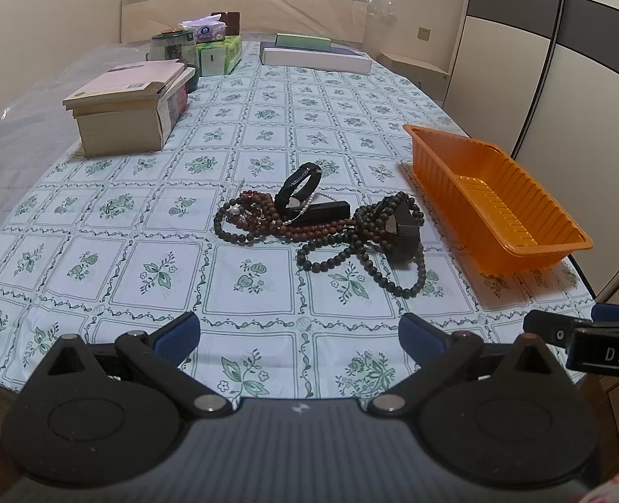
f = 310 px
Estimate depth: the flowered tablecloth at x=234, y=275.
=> About 10.1 inches
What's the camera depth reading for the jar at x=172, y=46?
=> About 20.6 inches
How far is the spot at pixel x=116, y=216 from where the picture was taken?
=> About 11.6 inches
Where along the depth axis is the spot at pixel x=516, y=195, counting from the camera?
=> About 15.6 inches
